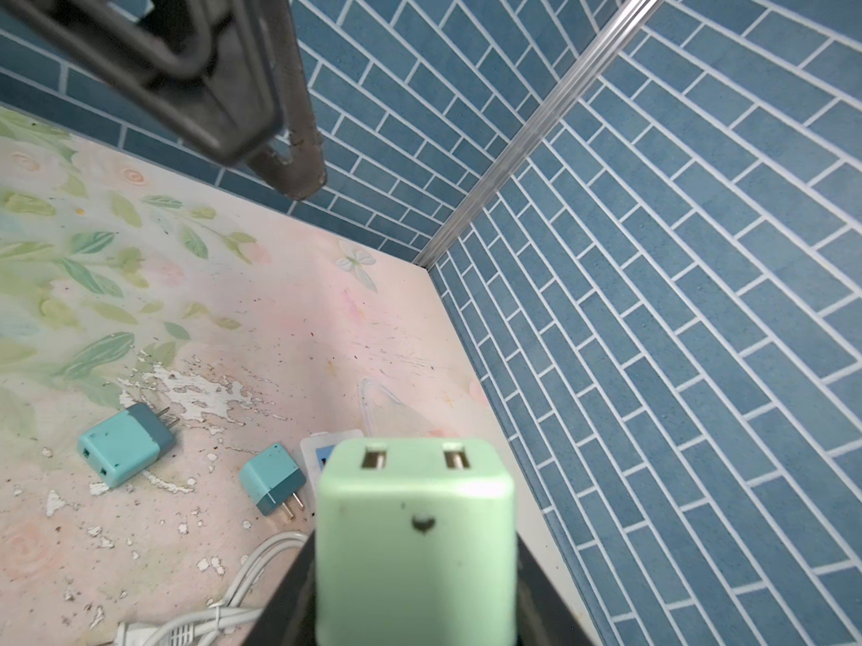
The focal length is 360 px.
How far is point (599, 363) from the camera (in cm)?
58.5
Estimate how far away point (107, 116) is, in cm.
46.6
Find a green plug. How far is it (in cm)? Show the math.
Location: (416, 536)
Endpoints: (315, 542), (516, 542)
Apparent size = 516 - 315 = 201 px
Real size: about 3.8 cm
Distance from the camera = focal length * real size / apparent size = 360 * 3.8 / 201 = 6.8 cm
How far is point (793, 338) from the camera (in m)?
0.43
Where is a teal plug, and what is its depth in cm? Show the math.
Location: (132, 438)
Endpoints: (112, 416), (145, 467)
Apparent size = sqrt((145 - 112)^2 + (467 - 416)^2) = 61 px
Real size: about 4.4 cm
Distance from the camera = focal length * real size / apparent size = 360 * 4.4 / 61 = 26.0 cm
